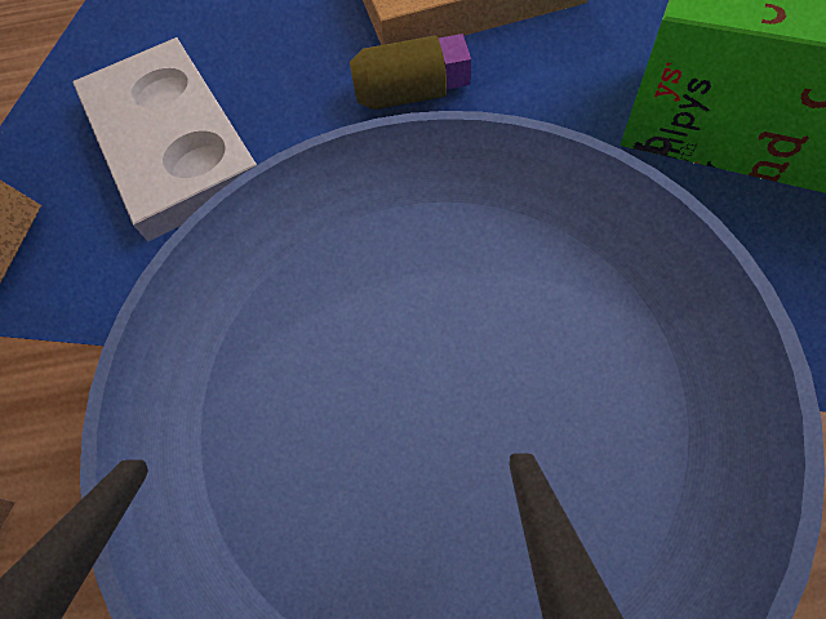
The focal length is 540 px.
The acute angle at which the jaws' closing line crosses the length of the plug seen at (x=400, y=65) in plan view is 8°.
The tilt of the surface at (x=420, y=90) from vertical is 2°.
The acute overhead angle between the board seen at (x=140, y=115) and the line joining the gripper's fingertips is 60°.
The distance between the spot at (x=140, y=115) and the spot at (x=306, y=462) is 16 centimeters.
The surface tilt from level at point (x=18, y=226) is 68°.
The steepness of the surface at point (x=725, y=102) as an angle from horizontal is 90°.
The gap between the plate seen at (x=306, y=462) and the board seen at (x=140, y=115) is 2 centimeters.
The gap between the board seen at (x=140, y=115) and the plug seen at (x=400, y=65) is 5 centimeters.
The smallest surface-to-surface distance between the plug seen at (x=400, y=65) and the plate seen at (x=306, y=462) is 3 centimeters.
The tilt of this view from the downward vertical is 29°.
